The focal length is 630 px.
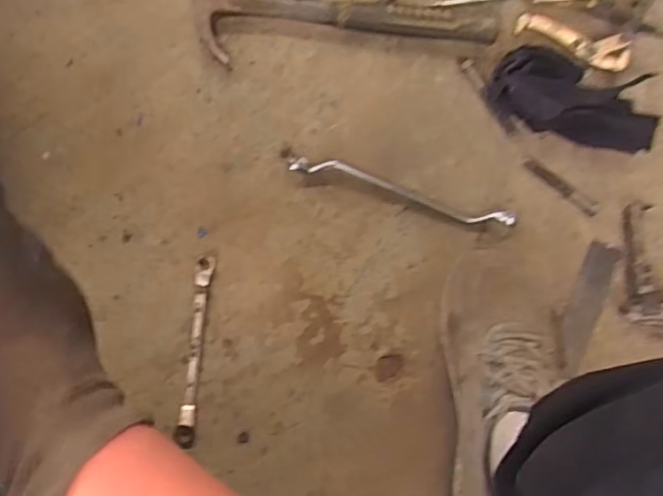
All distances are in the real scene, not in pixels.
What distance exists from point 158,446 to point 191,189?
42.8 centimetres

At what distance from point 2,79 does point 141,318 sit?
0.29m

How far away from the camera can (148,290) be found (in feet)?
2.18

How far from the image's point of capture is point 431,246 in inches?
26.90

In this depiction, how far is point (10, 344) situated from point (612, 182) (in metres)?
0.62

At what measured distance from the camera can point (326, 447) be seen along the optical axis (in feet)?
2.21

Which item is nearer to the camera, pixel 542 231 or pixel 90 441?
pixel 90 441

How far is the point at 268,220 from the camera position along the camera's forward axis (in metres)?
0.68

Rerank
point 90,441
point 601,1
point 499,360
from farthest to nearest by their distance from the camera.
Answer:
point 601,1 > point 499,360 > point 90,441

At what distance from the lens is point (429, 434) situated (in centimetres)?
66.5

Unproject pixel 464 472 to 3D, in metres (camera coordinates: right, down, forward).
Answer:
(0.130, 0.220, 0.615)

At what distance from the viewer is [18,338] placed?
0.924 feet

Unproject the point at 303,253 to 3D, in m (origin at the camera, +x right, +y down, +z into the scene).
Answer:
(-0.030, 0.006, 0.677)

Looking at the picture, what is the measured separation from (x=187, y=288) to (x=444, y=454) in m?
0.32

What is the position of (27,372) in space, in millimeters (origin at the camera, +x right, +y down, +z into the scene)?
(-133, 55, 279)

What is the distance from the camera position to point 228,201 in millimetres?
676

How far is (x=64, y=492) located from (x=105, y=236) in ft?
1.41

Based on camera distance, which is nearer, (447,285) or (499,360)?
(499,360)

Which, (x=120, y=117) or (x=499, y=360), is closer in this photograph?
(x=499, y=360)

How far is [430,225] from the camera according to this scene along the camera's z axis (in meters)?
0.68

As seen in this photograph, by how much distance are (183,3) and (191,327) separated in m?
0.34

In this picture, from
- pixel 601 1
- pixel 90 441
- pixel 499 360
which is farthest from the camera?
pixel 601 1

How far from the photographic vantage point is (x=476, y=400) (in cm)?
59.0
